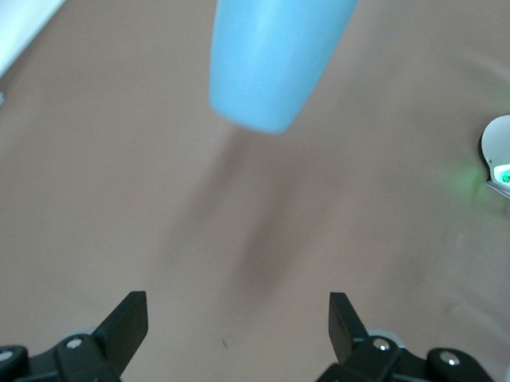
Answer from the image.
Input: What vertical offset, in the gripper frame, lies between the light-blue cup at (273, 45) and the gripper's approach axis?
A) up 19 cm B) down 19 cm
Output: A)
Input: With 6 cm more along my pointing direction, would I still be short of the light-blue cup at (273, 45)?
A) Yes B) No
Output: A)
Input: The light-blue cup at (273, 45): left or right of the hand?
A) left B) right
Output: B)
